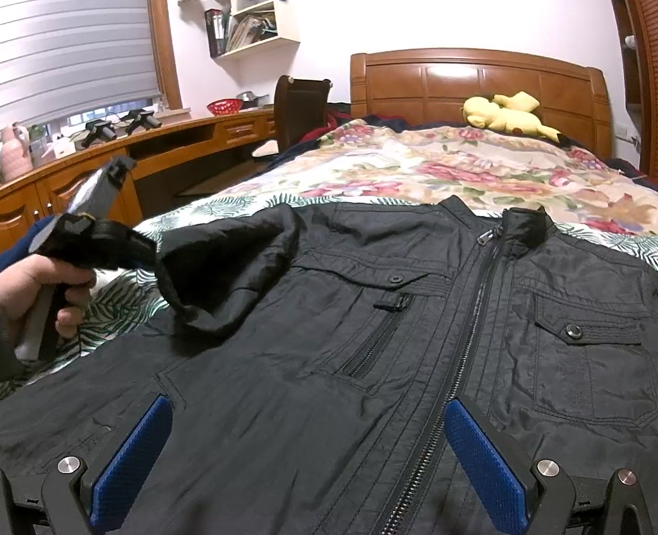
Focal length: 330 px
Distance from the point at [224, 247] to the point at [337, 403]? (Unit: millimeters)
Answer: 196mm
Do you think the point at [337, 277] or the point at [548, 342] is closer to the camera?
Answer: The point at [548, 342]
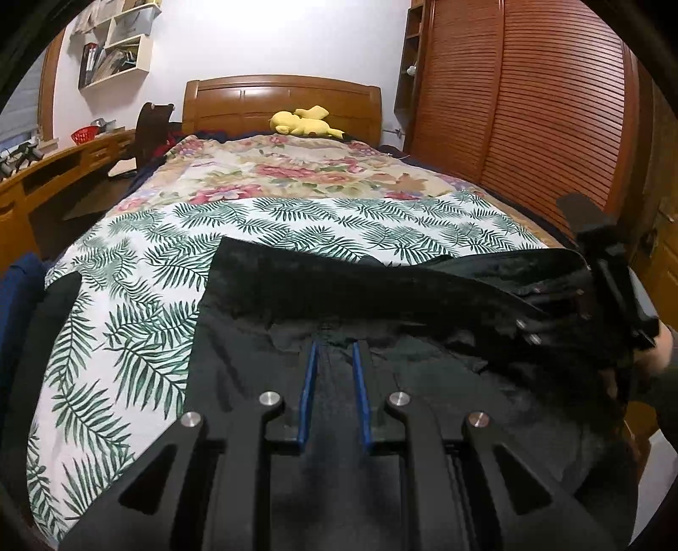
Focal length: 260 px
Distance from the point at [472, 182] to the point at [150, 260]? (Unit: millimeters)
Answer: 1360mm
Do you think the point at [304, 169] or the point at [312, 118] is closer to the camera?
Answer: The point at [304, 169]
